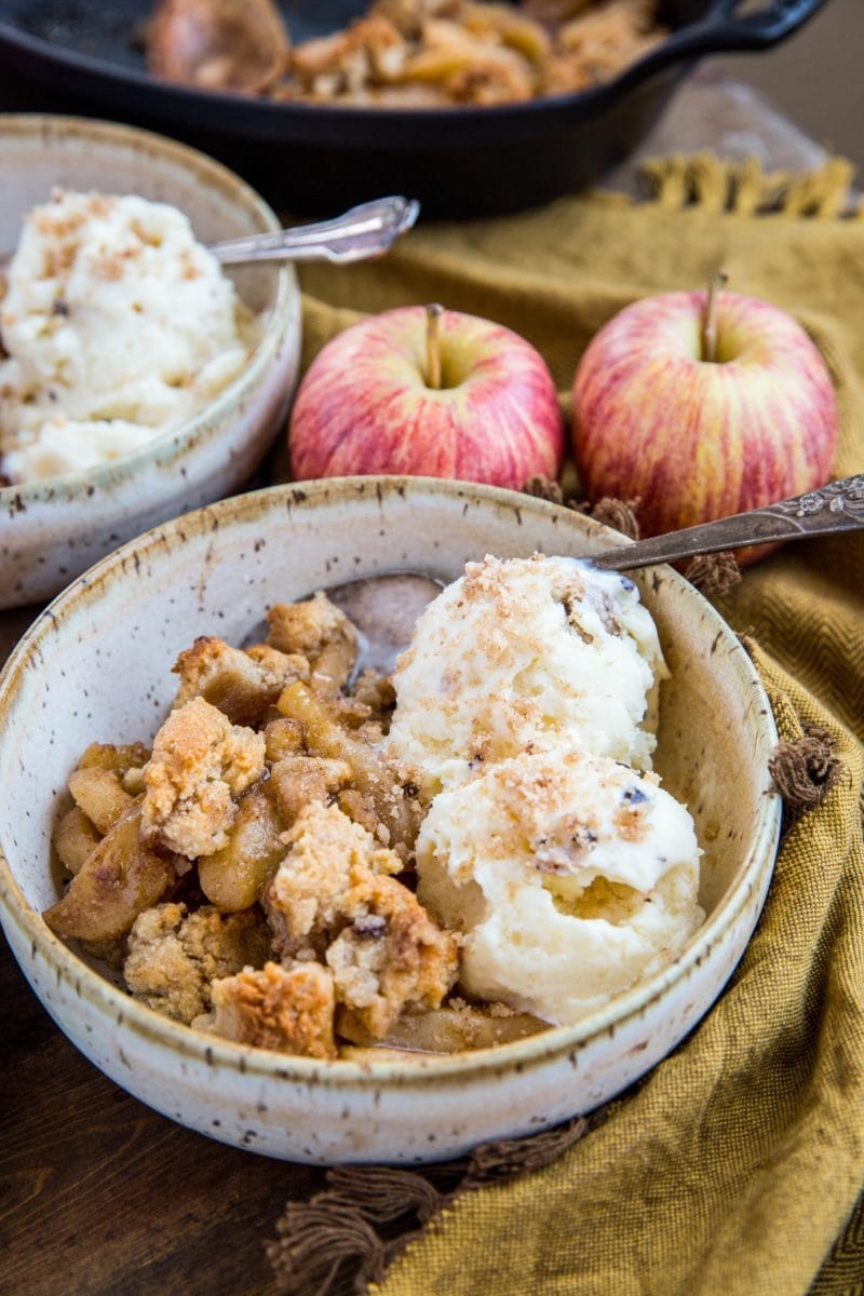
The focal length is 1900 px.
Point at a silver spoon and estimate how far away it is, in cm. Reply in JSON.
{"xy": [329, 234], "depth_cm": 55.9}
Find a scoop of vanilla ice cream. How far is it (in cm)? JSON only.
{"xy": [559, 879], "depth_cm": 37.9}
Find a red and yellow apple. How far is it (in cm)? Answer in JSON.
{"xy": [427, 402], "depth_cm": 48.0}
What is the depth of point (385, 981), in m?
0.367
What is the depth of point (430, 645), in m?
0.424
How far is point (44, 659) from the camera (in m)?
0.421
